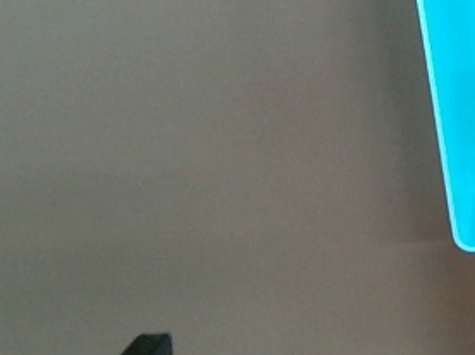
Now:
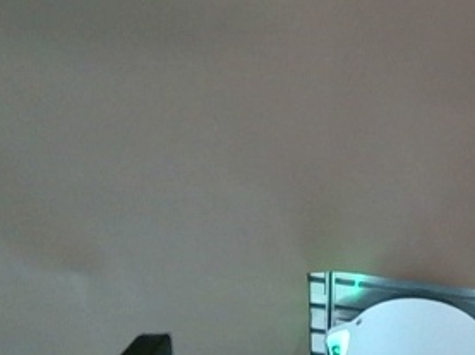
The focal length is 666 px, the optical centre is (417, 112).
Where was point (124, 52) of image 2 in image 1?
out of view
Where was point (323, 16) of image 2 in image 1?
[262, 300]
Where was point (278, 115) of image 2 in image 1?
out of view
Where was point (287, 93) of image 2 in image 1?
out of view
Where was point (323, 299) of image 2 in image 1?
out of view
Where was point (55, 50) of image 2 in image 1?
out of view
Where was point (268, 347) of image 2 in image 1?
out of view
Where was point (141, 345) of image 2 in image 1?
on the gripper
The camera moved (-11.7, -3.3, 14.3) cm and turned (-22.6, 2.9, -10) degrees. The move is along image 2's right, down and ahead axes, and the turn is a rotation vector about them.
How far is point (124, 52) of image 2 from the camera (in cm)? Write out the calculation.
Match in image 1: out of view, so can't triangulate
Depth ≈ 52.3 cm
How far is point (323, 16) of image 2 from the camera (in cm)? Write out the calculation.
Match in image 1: (262, 300)
Lens distortion: small
Without the rotation = (262, 300) rotated by (22.6, -2.9, 10) degrees = (223, 2)
Disparity in x = 223 - 323 = -100 px
Pixels from centre = 223 - 417 = -194 px
Depth = (focal length · move right - pixels from centre · move ahead) / disparity = (666 · (-11.7) - (-194) · 14.3) / (-100) = (-7792.2 - (-2774.2)) / (-100) = -5018 / (-100) = 50.2 cm
